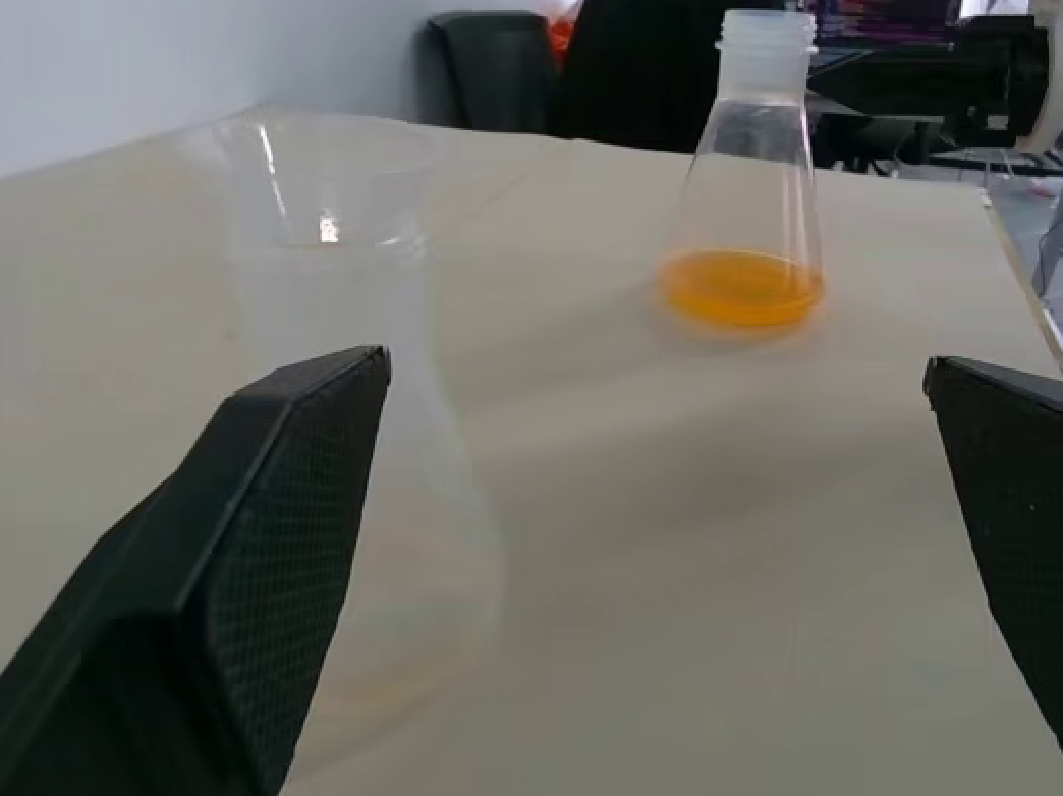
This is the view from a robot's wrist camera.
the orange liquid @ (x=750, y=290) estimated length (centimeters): 8
